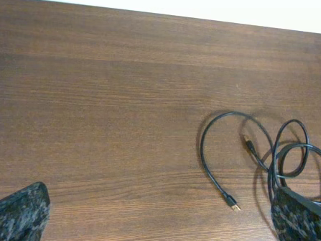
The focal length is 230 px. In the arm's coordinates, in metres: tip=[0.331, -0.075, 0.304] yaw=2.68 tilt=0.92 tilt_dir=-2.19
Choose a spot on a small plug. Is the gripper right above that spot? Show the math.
Small plug: pixel (232, 205)
Going straight down, the gripper lands at: (124, 218)
Error right in the picture ~ 0.193 m
Error up in the picture ~ 0.025 m
Picture right, in the arm's axes = (cos(yaw), sin(yaw)) = (cos(2.68), sin(2.68)) = (-0.895, 0.445)
Picture up, in the arm's axes = (-sin(yaw), cos(yaw)) = (-0.445, -0.895)
Move = error right * picture right + error up * picture up = 0.193 * (-0.895, 0.445) + 0.025 * (-0.445, -0.895) = (-0.184, 0.064) m
Target = tip + move = (0.331, -0.075) + (-0.184, 0.064) = (0.147, -0.011) m
Length of the move = sqrt((-0.184)**2 + 0.064**2) = 0.195 m
Lined up (within 0.02 m)? 0.195 >= 0.02, so no
